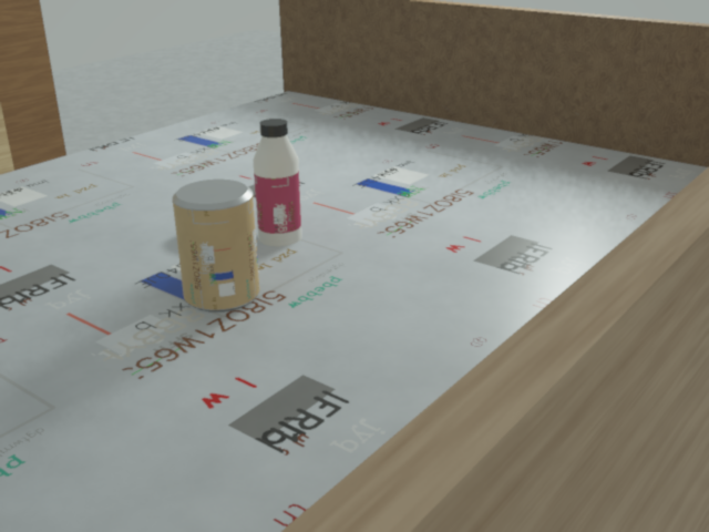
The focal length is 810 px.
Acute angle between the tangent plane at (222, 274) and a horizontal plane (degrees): 90
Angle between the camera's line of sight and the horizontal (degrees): 26
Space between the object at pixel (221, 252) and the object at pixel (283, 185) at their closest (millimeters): 88
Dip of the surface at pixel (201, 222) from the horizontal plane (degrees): 90
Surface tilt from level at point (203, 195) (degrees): 0
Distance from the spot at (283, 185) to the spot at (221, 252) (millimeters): 162
